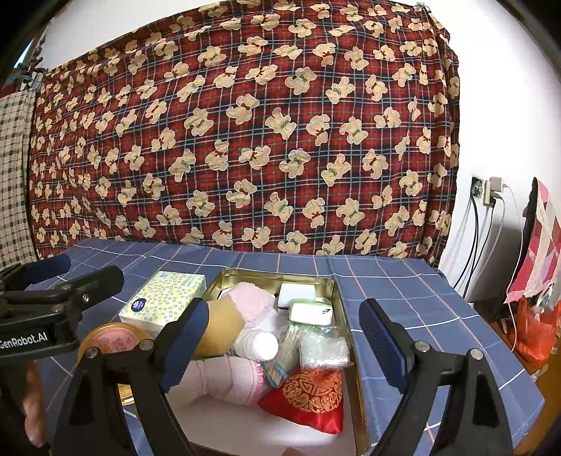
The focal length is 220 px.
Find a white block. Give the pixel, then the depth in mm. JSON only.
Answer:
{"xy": [298, 291], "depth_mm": 340}

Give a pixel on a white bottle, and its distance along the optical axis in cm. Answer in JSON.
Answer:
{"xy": [258, 346], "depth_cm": 19.6}

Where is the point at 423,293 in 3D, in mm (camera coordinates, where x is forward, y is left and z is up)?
(397, -312, -116)

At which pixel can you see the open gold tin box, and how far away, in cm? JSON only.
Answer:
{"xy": [345, 331], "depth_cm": 23.9}

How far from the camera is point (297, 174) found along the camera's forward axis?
1.649ft

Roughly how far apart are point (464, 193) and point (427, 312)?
1.549 ft

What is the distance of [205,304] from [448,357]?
12.2 centimetres

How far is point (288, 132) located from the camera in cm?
45.9

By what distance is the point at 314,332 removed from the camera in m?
0.232

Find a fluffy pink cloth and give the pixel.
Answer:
(254, 302)

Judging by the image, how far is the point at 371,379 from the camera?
0.707 ft

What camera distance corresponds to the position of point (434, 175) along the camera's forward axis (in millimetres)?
482

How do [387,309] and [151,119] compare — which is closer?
[387,309]

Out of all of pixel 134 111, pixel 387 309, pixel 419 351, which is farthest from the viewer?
pixel 134 111

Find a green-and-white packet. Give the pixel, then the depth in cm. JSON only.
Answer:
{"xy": [310, 311], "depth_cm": 24.5}

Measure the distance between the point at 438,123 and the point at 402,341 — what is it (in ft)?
2.118

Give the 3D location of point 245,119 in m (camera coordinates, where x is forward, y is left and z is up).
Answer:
(0.435, 0.087, 0.283)

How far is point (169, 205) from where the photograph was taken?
509 millimetres

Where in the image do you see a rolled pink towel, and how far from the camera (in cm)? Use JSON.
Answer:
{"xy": [228, 382], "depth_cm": 16.4}

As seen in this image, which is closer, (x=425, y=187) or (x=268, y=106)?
(x=268, y=106)

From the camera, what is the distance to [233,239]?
1.854 ft

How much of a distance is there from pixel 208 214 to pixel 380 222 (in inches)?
18.06

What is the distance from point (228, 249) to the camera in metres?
0.579
